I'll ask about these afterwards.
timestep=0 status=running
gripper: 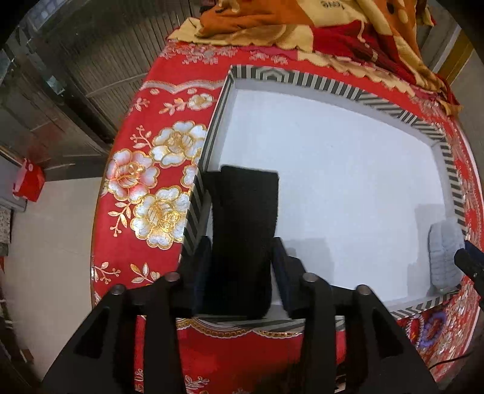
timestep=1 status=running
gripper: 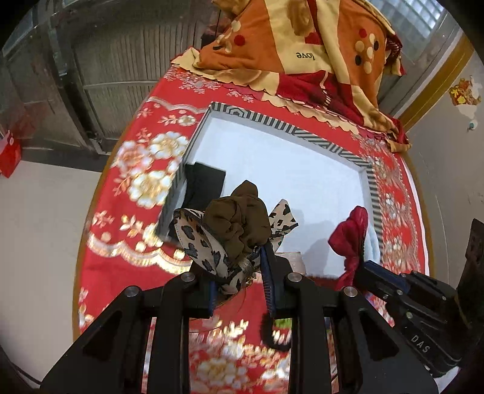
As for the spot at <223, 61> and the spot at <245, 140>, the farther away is the spot at <223, 61>.
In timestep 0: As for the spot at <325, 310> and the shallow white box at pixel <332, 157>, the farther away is the shallow white box at pixel <332, 157>.
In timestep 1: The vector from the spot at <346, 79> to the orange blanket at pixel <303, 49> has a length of 143 mm.
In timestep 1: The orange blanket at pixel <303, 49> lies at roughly 356 mm from the camera.
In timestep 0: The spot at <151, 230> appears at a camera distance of 153 mm.
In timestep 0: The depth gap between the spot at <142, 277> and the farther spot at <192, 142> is 38 mm.
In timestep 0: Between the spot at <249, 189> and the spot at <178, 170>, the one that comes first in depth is the spot at <249, 189>.
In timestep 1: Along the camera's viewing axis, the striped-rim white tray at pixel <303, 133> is 296 mm out.
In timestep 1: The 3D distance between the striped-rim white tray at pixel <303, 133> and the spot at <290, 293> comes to 285 mm.
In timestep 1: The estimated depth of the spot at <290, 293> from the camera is 71 mm.
